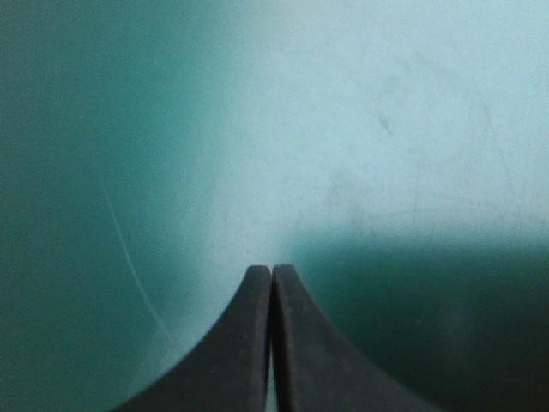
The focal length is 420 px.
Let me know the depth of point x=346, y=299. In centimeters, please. Roughly 28.7 centimeters from the viewpoint.
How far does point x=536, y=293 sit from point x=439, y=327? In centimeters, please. Around 8.7 centimeters, point to point.
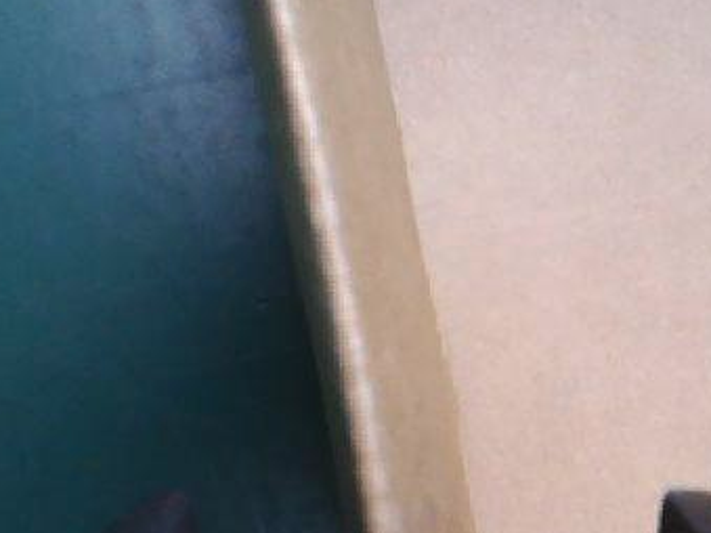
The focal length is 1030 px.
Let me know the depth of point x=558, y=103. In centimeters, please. Roughly 20.3 centimeters from the viewpoint.
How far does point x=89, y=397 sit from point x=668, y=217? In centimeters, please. Around 11.9 centimeters, point to point.
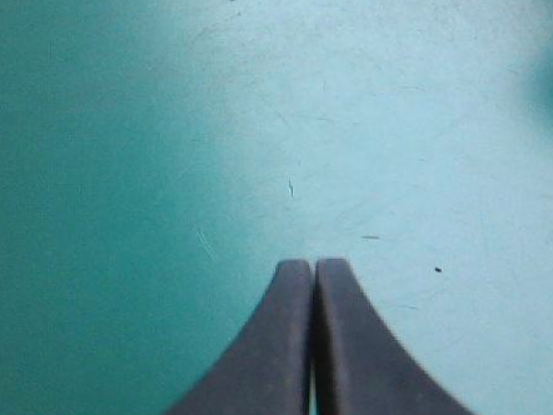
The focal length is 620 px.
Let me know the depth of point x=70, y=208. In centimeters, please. Roughly 33.7 centimeters from the viewpoint.
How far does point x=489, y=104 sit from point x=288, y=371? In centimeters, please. Around 29.1 centimeters, point to point.
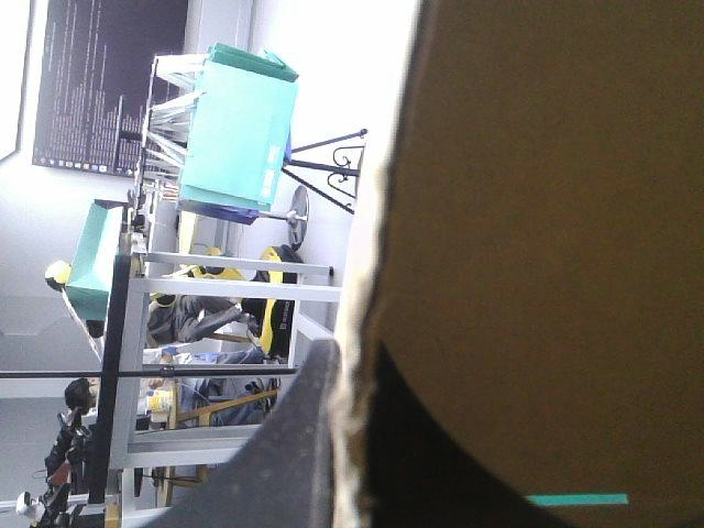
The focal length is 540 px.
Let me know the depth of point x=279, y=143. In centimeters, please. Roughly 219.3 centimeters from the viewpoint.
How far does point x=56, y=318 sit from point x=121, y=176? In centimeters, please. Around 156.8 centimeters, point to point.
